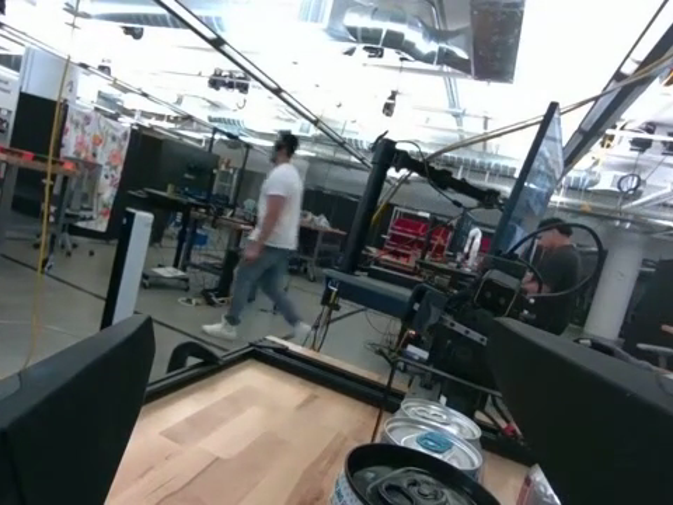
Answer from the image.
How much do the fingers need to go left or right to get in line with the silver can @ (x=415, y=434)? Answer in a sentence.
It comes to 6.3 centimeters to the right.
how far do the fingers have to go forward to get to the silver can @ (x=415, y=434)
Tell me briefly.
Around 10.4 centimeters to go.
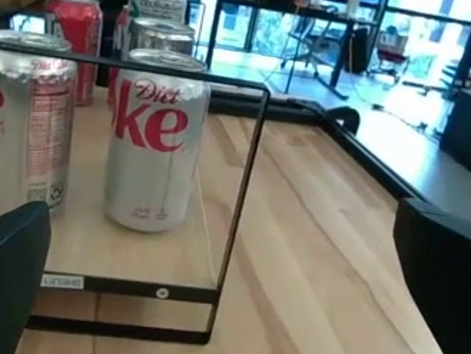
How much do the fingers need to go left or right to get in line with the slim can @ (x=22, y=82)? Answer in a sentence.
It comes to 11.0 centimeters to the left.
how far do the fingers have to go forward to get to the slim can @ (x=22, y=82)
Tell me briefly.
Around 18.1 centimeters to go.
